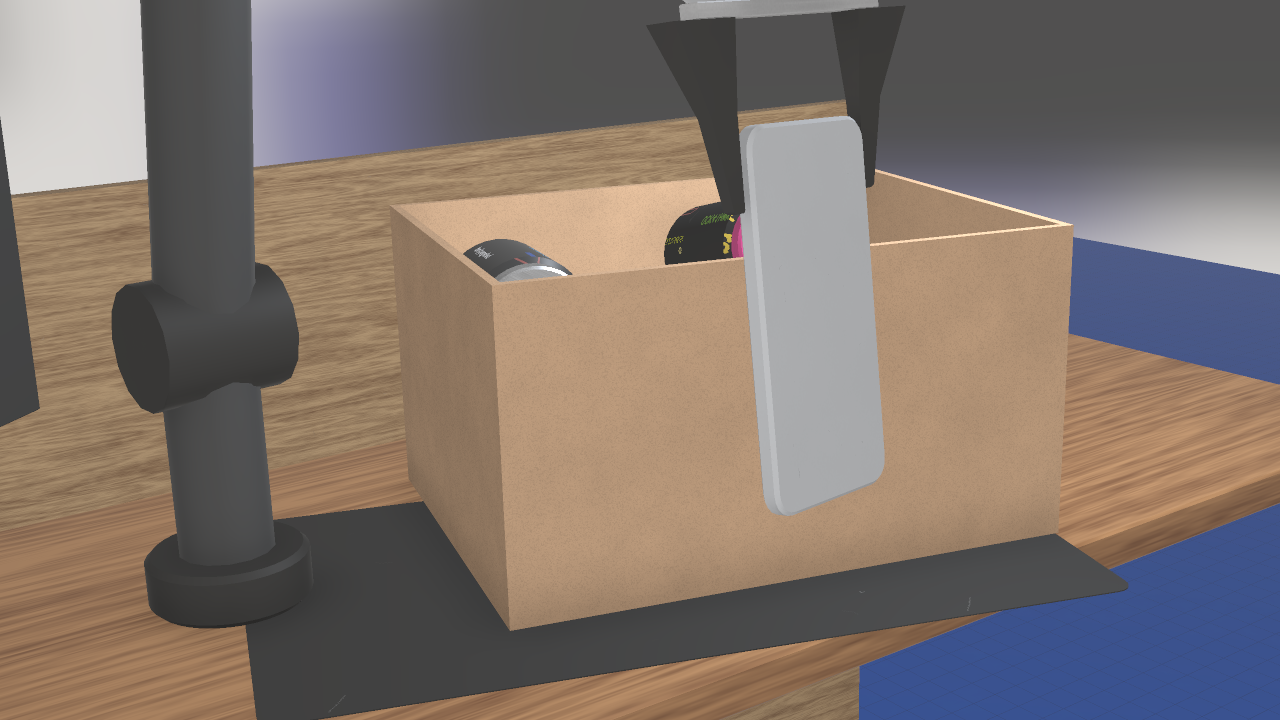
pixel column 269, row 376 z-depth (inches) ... 38.8
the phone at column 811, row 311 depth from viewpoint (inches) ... 22.7
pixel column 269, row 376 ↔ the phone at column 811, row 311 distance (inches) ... 19.9
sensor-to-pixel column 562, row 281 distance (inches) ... 36.4
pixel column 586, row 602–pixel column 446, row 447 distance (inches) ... 6.8
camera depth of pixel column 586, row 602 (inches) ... 38.7
